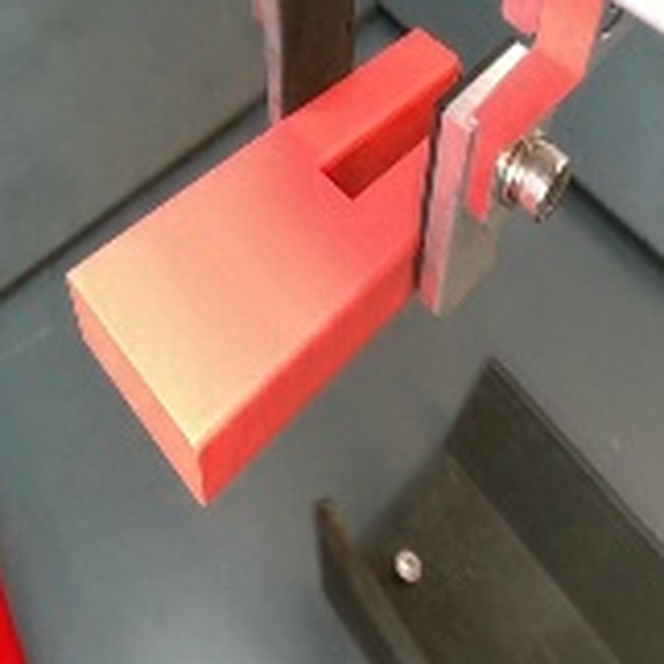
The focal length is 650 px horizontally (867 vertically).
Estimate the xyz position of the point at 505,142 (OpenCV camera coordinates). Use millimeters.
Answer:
(30, -25, 112)

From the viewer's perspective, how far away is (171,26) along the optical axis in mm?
381

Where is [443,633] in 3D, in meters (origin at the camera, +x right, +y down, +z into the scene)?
(0.047, 0.096, 0.275)

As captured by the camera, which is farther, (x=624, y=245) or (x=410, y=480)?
(x=624, y=245)

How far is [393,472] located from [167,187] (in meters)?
0.192

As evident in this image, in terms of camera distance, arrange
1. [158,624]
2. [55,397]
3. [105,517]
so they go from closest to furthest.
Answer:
[158,624], [105,517], [55,397]

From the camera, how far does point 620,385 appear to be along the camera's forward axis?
1.079 ft

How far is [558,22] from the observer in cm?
10.6

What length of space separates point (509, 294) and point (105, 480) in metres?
0.223

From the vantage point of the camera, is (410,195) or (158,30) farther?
(158,30)

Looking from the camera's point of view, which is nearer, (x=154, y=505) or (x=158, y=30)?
(x=154, y=505)

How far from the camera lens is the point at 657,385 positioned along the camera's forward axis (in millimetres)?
328

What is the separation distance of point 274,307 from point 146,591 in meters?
0.208

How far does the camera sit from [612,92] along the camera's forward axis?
1.185 feet

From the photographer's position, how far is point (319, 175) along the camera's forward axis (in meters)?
0.140

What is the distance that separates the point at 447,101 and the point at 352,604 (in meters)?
0.181

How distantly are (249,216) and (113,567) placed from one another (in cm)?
21.0

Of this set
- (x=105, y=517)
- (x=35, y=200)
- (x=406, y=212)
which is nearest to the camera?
(x=406, y=212)

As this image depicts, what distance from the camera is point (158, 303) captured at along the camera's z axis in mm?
120

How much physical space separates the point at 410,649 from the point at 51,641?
0.164m

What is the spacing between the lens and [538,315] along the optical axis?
0.348 m

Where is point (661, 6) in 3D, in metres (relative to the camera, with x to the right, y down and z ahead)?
(0.036, -0.027, 0.070)

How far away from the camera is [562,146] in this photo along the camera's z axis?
0.376 metres
